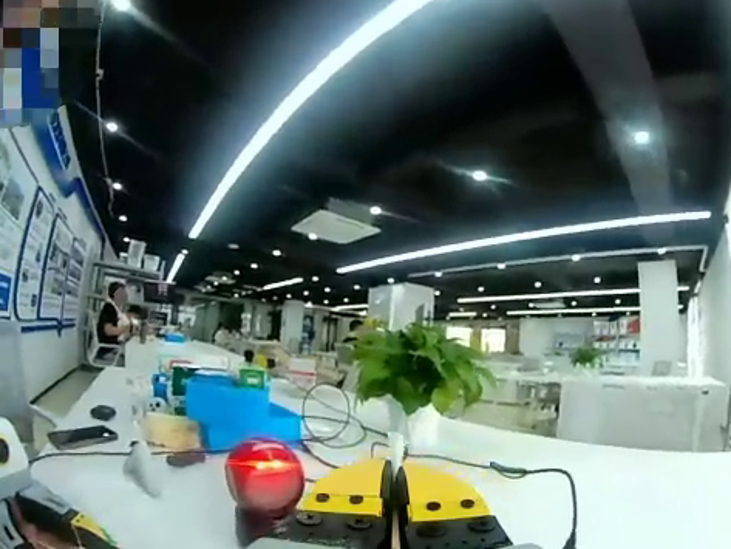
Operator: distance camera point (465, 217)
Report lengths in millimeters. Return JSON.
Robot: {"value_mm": 4039}
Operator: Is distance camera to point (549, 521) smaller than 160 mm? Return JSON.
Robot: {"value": false}
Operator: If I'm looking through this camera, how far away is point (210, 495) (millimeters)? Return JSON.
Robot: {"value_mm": 370}
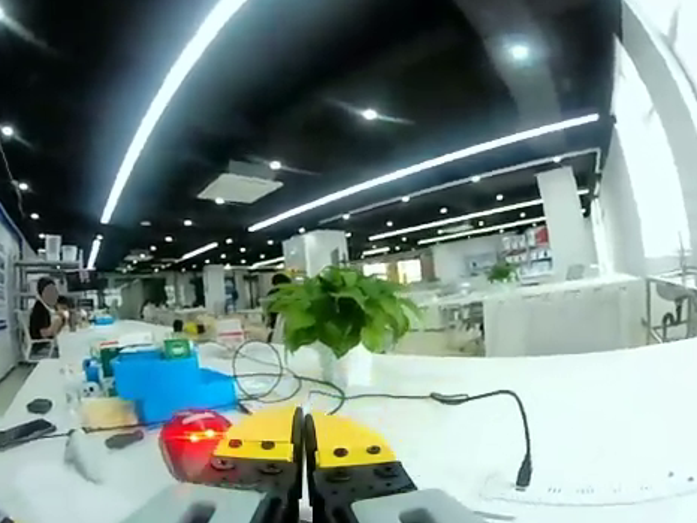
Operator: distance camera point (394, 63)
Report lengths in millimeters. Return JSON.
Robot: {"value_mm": 2370}
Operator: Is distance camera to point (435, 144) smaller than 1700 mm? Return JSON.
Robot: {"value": false}
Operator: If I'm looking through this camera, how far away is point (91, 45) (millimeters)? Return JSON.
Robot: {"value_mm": 1350}
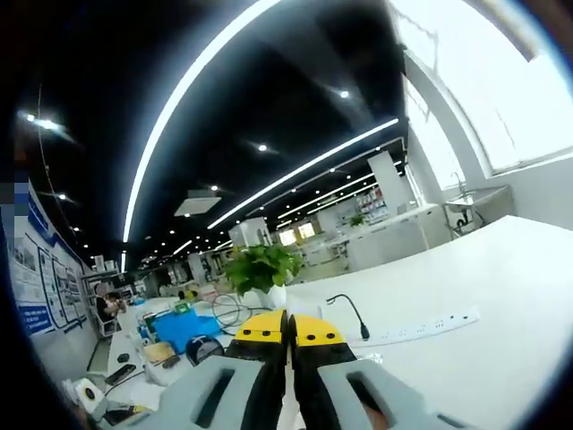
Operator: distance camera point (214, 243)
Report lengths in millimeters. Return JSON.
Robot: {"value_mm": 5068}
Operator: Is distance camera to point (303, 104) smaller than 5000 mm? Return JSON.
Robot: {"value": true}
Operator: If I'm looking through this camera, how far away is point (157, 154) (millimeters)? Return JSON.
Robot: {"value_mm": 2202}
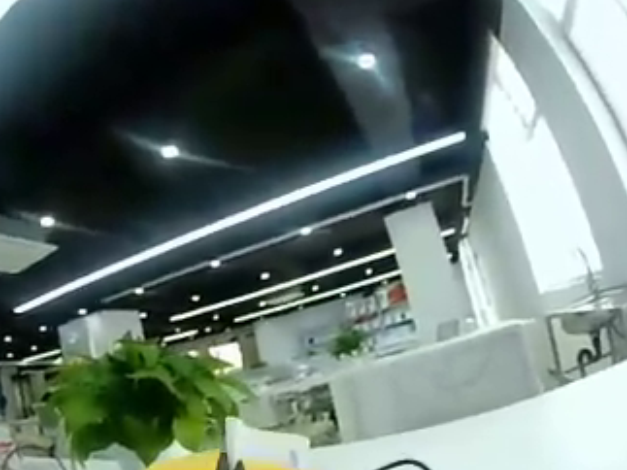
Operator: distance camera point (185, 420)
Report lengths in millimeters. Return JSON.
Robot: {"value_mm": 580}
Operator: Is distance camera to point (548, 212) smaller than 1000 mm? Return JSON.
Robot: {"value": false}
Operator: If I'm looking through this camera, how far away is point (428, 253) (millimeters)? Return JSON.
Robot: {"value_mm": 4945}
